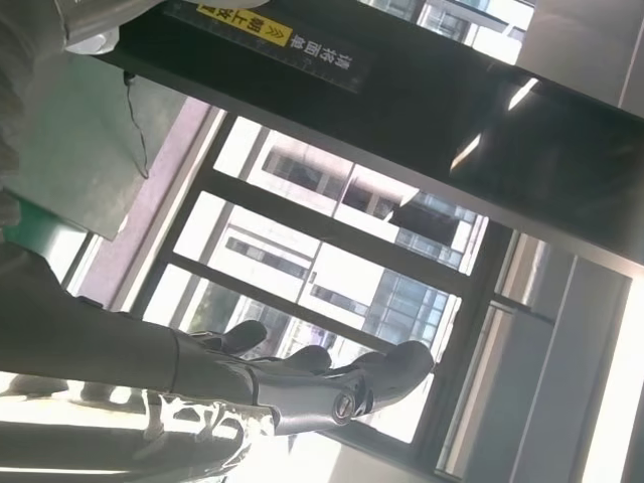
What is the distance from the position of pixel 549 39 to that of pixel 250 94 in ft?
8.20

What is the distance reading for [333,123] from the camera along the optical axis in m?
0.39

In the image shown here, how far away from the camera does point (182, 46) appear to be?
1.291 feet

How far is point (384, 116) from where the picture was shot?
0.40 m

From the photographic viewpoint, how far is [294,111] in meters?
0.39

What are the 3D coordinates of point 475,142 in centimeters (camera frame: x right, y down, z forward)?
(14.0, -9.1, 39.9)

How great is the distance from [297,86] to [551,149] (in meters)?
0.24

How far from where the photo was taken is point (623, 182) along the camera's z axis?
0.41 meters

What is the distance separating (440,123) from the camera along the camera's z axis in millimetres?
399

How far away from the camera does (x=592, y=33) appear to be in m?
2.33

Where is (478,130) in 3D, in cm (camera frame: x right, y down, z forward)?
(14.4, -10.2, 40.1)

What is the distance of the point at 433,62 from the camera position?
16.06 inches

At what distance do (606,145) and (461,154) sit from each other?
0.14 m

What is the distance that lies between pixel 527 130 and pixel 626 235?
0.434 feet

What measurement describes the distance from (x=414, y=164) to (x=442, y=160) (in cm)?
2.6

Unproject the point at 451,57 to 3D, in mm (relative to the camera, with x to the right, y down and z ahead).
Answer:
(122, -173, 410)

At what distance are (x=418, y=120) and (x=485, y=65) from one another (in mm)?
87

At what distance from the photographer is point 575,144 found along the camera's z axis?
0.41 m
